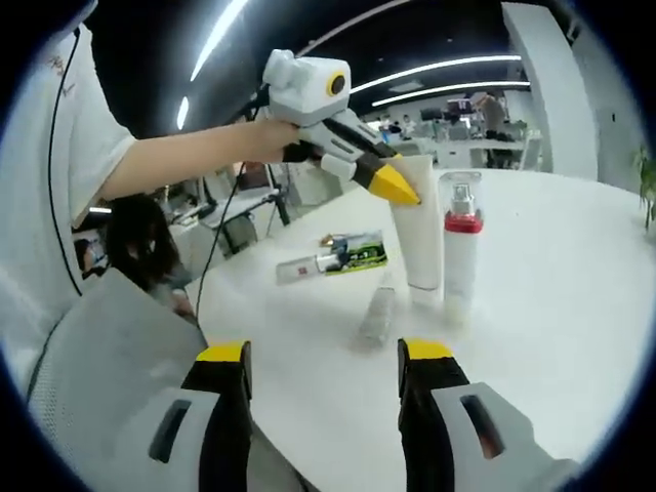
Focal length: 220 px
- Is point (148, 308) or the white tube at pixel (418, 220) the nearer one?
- the white tube at pixel (418, 220)
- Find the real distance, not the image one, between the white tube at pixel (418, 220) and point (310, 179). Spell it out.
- one hundred forty-five inches
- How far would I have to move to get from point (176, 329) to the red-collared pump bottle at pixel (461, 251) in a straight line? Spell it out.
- eighteen inches
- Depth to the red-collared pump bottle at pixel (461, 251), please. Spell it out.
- seven inches
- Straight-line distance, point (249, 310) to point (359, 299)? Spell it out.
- eight inches
